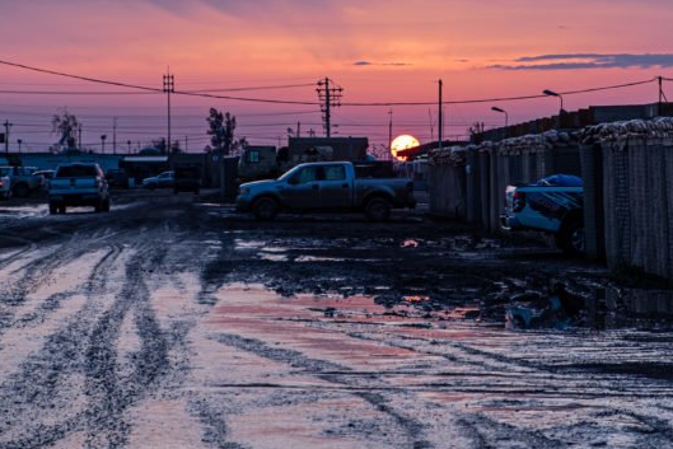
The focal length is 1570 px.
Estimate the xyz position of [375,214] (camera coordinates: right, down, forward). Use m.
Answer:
(1.32, -0.34, 52.53)

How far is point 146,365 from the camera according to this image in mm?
13366

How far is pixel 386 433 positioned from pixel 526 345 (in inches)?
219

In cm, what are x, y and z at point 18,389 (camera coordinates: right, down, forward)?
(-237, 123, 1188)

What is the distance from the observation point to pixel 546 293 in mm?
21493

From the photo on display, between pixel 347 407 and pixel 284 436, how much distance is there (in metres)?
1.26

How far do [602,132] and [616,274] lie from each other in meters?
3.39

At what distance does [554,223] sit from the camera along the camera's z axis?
3169 cm

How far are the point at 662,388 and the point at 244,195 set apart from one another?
40.1 meters

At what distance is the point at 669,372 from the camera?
1278 centimetres

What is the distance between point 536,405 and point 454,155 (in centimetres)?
4167

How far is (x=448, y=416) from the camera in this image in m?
10.4

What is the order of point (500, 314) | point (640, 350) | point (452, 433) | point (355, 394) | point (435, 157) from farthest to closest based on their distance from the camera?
1. point (435, 157)
2. point (500, 314)
3. point (640, 350)
4. point (355, 394)
5. point (452, 433)

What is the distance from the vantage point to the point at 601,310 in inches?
776

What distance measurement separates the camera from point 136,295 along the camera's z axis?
2121cm

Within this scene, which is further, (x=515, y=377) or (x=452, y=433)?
(x=515, y=377)

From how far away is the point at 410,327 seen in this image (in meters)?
17.3

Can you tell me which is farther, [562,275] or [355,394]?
[562,275]

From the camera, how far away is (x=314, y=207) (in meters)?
52.1

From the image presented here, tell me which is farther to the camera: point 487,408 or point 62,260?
point 62,260

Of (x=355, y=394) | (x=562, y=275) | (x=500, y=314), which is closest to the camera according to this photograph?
(x=355, y=394)

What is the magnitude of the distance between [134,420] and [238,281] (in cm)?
1388

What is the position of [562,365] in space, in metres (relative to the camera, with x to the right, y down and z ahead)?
(1.92, 1.19, 13.26)
